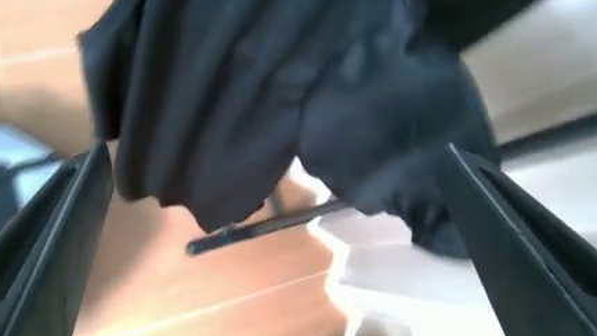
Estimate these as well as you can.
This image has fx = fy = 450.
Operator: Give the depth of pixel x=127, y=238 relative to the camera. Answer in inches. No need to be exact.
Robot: Roughly 45 inches
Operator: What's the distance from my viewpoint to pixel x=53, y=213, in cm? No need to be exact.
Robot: Roughly 10 centimetres
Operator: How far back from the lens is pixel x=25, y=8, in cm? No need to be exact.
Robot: Roughly 113 centimetres
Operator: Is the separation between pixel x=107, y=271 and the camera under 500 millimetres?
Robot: Nope
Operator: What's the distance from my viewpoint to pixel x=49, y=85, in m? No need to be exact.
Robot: Roughly 1.13 metres
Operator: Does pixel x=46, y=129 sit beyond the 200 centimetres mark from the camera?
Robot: Nope
